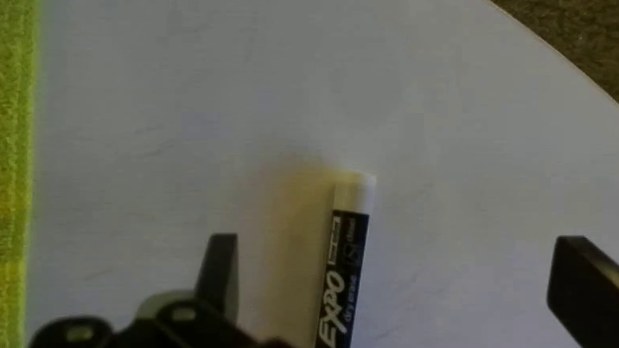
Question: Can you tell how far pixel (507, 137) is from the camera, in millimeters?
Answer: 304 millimeters or so.

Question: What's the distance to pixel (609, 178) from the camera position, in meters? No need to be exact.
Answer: It's roughly 0.32 meters from the lens.

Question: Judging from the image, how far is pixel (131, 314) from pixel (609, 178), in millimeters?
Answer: Estimated: 254 millimeters.

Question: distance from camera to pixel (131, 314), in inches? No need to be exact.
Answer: It's 10 inches away.

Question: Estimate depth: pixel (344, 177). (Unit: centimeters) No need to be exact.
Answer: The camera is 27 centimeters from pixel (344, 177).

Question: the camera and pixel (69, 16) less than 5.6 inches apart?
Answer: No

